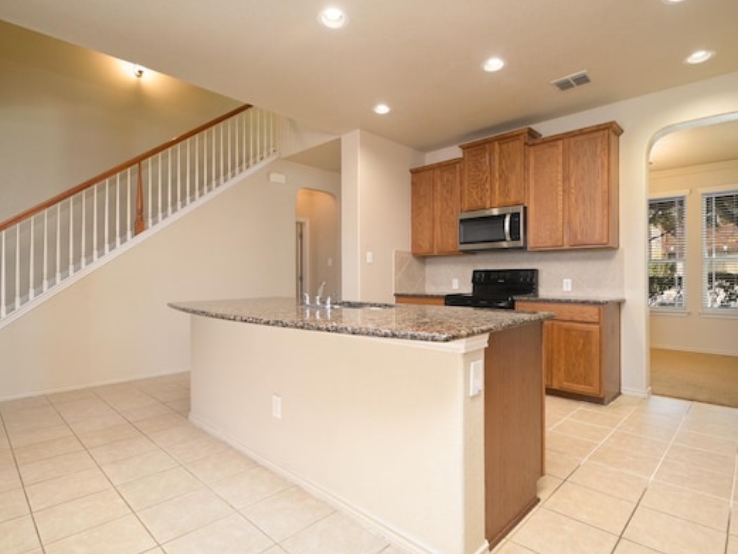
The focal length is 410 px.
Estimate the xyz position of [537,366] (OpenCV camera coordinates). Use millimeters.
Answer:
(867, 457, 2049)

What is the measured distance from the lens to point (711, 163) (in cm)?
554

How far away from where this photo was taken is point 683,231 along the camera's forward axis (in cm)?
580

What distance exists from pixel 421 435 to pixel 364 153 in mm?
3533

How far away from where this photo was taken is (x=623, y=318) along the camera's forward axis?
3704 millimetres

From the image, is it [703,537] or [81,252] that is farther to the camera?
[81,252]

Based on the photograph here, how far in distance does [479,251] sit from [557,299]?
116 cm

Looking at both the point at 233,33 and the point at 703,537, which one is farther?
the point at 233,33

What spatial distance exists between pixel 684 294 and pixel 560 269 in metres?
3.17

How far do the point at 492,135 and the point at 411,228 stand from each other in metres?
1.43

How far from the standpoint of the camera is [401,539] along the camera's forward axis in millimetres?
1674

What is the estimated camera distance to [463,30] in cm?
258

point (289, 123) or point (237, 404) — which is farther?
point (289, 123)

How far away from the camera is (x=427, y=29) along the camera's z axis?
2574 millimetres

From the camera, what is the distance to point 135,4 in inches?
94.1

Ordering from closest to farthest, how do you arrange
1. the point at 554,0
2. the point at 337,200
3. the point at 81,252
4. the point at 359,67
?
the point at 554,0
the point at 359,67
the point at 81,252
the point at 337,200

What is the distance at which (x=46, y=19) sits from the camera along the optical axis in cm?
254

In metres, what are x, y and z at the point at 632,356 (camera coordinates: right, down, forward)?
(2.44, 0.73, 3.66)

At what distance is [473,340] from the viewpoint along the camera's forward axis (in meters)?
1.47

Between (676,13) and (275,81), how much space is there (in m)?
2.80

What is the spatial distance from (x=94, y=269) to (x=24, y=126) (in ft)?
6.48

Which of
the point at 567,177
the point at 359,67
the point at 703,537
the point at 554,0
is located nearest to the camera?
the point at 703,537

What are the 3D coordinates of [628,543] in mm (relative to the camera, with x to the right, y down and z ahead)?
(1074, 1100, 1645)
